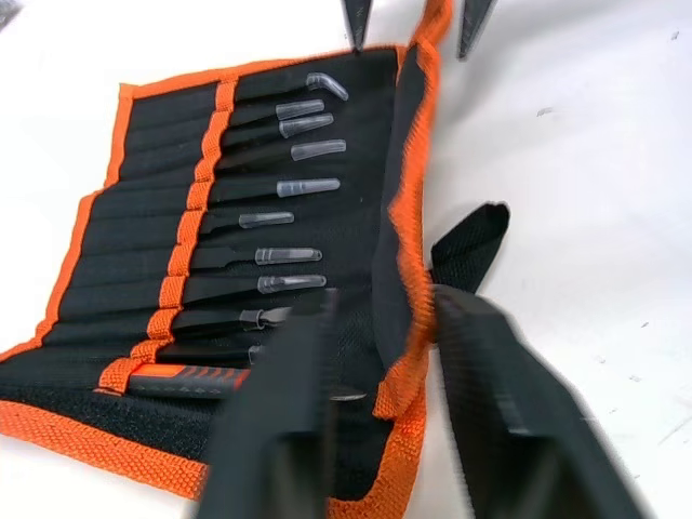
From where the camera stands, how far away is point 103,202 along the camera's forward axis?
202 millimetres

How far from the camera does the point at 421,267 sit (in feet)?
0.382

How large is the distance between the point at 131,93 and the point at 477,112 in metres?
0.193

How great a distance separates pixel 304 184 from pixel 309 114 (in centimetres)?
3.9

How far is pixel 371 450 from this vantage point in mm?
114

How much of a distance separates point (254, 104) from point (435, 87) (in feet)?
0.294

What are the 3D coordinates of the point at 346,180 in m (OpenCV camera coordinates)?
(0.000, -0.031, 0.167)

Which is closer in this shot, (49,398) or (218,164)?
(49,398)

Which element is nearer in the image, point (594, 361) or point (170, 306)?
point (594, 361)

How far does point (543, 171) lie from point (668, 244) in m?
0.044

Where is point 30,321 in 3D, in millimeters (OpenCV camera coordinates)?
(-139, 28, 185)

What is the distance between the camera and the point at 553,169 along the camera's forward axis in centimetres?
14.4

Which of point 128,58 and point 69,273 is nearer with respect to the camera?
point 69,273

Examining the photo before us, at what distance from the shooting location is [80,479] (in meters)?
0.139

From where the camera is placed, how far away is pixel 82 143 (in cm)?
24.4

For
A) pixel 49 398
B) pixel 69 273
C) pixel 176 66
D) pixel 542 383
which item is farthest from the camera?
pixel 176 66

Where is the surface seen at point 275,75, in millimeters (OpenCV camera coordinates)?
(-34, -88, 205)

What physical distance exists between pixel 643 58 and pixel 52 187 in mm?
283

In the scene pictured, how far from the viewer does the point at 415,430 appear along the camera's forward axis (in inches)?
4.56

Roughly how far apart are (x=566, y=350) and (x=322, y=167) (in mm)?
110

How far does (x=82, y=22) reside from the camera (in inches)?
13.33

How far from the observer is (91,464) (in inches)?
5.30

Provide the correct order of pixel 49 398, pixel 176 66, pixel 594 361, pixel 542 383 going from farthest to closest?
pixel 176 66, pixel 49 398, pixel 594 361, pixel 542 383
